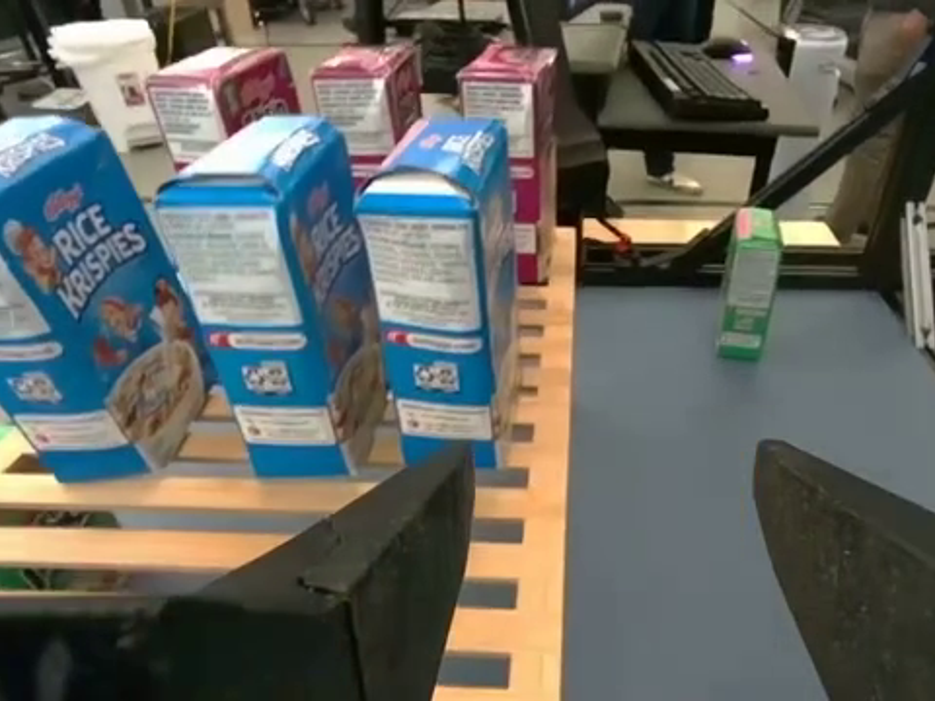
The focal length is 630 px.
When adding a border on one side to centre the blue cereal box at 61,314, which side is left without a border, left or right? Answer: Right
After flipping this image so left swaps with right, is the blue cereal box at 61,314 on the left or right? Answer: Right
